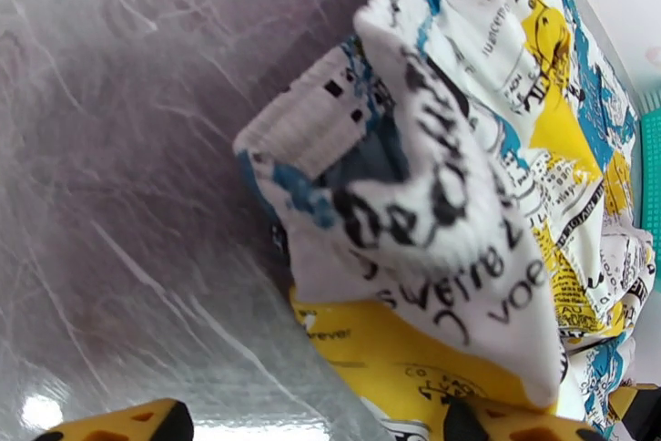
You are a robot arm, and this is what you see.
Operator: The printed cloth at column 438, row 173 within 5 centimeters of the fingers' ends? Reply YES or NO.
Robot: NO.
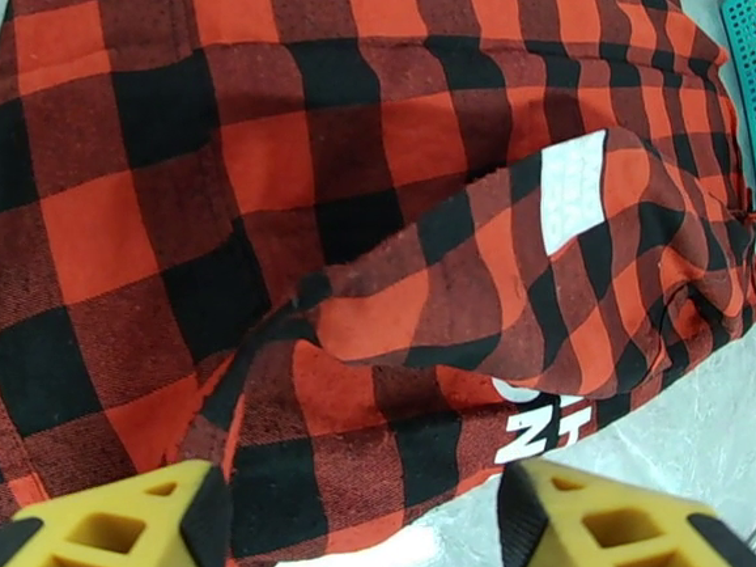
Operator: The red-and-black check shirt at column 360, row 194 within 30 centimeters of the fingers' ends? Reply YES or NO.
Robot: YES.
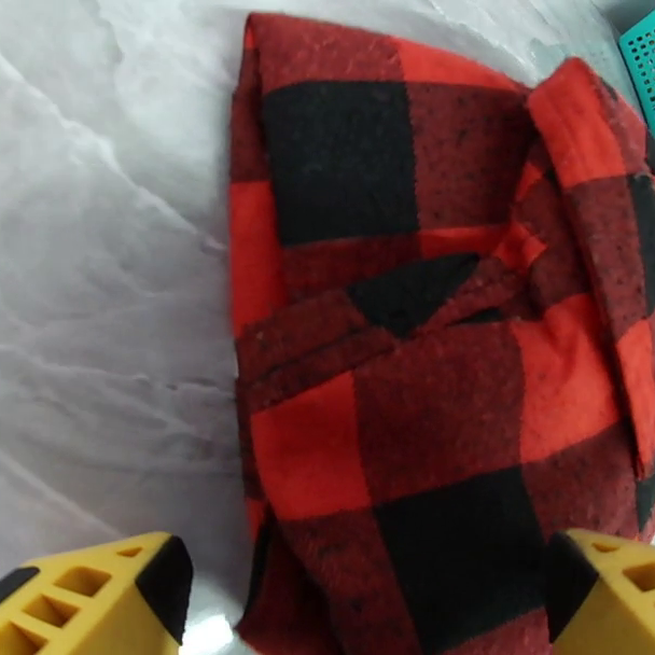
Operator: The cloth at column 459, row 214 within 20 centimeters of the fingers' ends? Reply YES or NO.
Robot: YES.
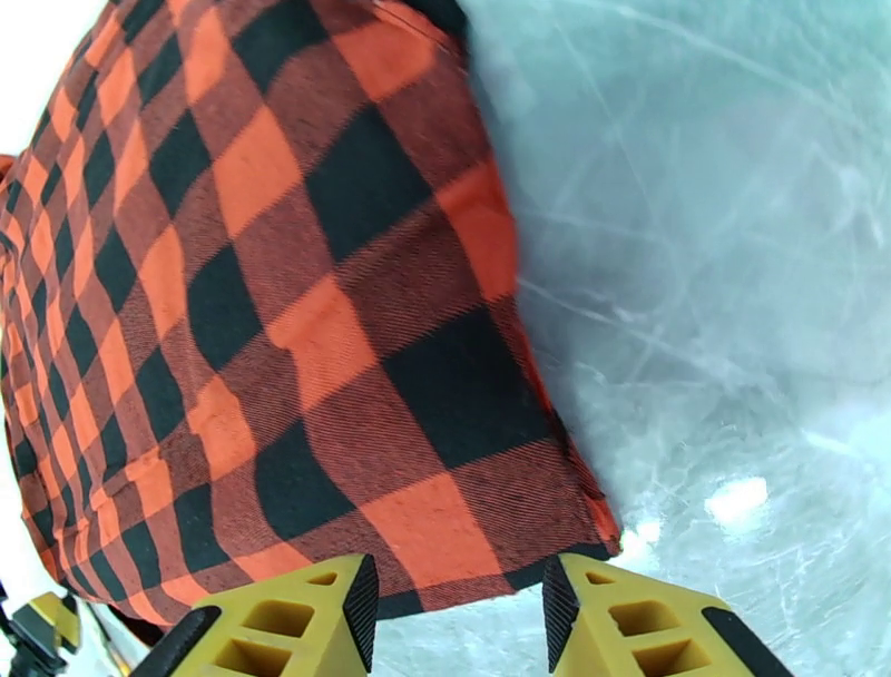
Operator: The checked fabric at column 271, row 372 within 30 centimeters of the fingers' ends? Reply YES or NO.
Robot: YES.
